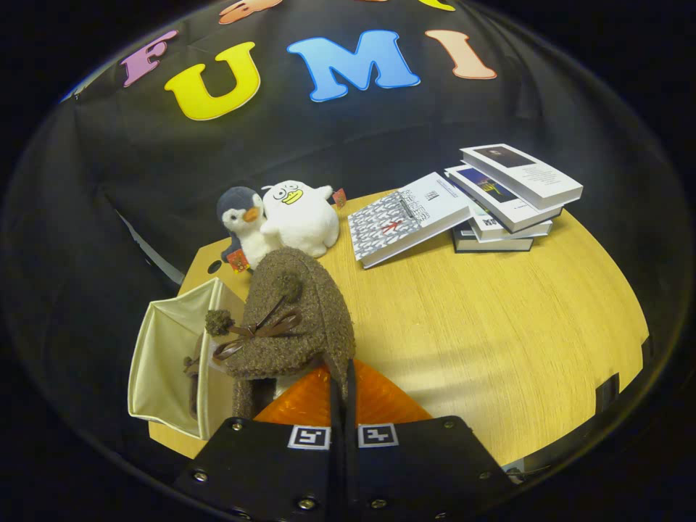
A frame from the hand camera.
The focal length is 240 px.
The distance separating the wooden table at (496, 326) and the patterned book at (404, 217) is roughly 287mm.
Of the plush penguin at (241, 217) and the wooden table at (496, 326), the camera is farther from the plush penguin.
The patterned book at (404, 217) is at a depth of 454mm.
Measured from the camera, the white plush duck at (300, 217) is 480mm away.
